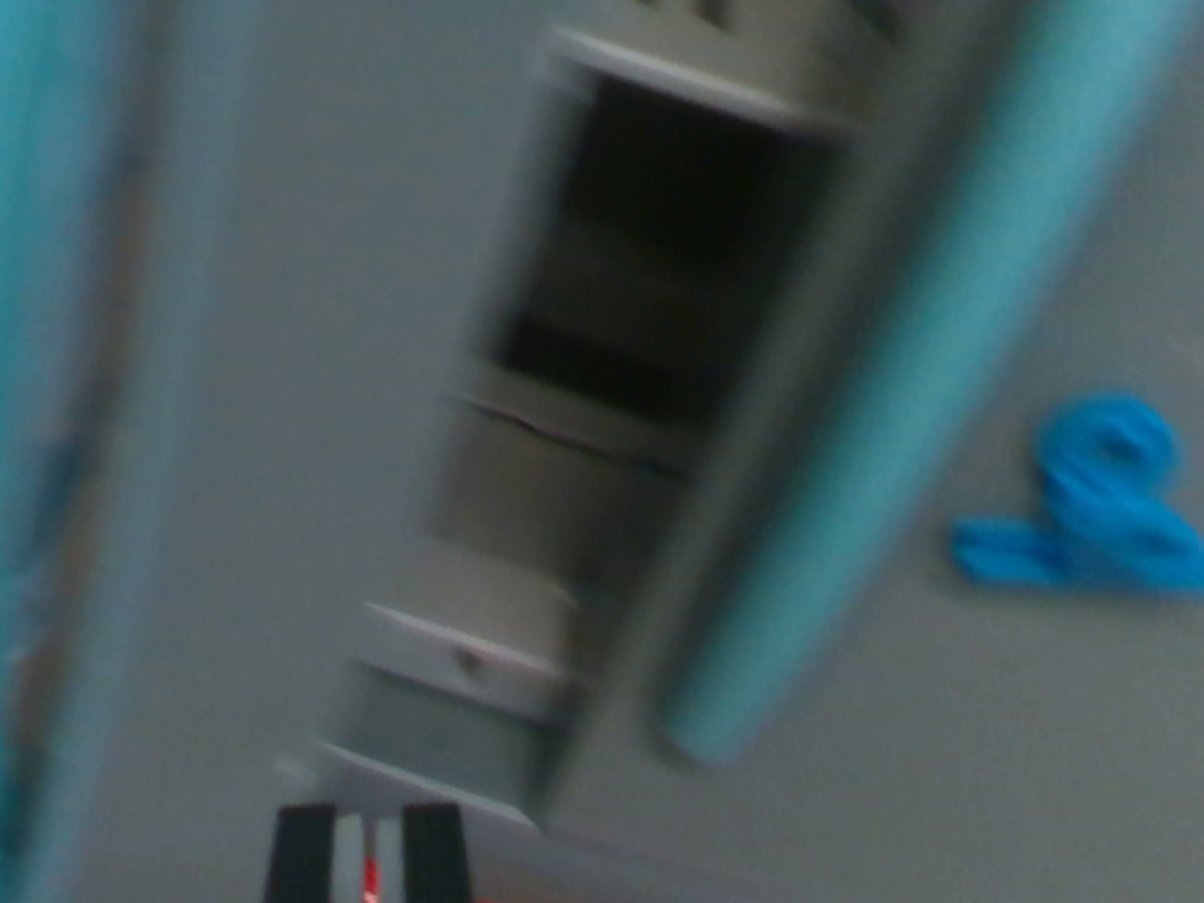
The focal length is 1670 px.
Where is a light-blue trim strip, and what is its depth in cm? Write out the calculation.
Position in the image: (942, 303)
Opposite edges: (940, 201), (1063, 262)
Size in the image = sqrt((1063 - 940)**2 + (262 - 201)**2) = 137 px
Actual size ~ 2.2 cm
Depth = focal length * actual size / size in the image = 1670 * 2.2 / 137 = 26.8 cm
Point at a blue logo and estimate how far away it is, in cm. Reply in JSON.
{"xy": [1092, 509], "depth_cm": 31.8}
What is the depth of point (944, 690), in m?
0.364
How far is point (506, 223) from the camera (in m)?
0.202
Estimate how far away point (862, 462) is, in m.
0.302
